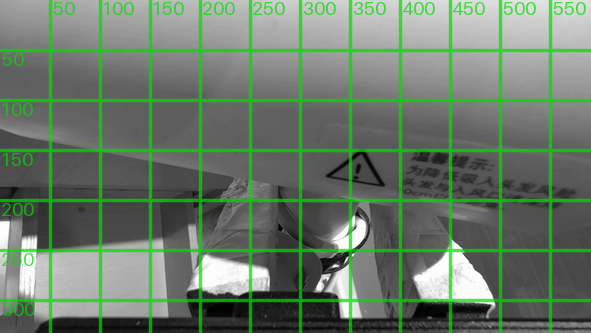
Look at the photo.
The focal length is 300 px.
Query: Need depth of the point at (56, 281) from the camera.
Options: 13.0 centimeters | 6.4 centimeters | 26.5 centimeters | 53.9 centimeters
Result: 53.9 centimeters
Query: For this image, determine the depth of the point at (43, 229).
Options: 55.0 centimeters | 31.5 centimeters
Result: 55.0 centimeters
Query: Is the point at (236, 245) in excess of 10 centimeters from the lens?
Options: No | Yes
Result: No
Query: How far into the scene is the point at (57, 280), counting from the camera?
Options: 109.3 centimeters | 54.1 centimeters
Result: 54.1 centimeters
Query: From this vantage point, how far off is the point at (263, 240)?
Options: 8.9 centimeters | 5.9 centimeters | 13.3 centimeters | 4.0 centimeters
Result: 8.9 centimeters
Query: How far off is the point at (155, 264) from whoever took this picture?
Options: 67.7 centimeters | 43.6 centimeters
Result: 67.7 centimeters
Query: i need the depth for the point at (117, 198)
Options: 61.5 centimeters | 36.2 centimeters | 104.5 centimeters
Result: 61.5 centimeters
